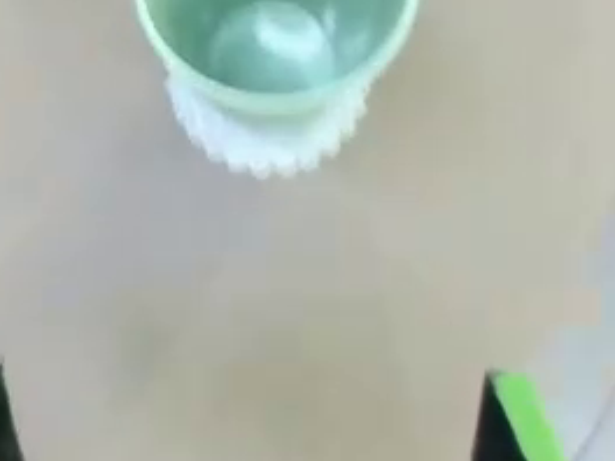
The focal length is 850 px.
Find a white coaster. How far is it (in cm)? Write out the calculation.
Location: (262, 150)
Endpoints: (182, 125), (350, 136)
Apparent span = √((350 − 182)² + (136 − 125)²) = 168 px
Actual span ≈ 7.9 cm
Depth = focal length × actual span / apparent span = 850 × 7.9 / 168 = 40.0 cm
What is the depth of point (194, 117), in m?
0.40
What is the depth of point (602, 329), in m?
1.28
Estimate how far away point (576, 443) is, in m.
1.27
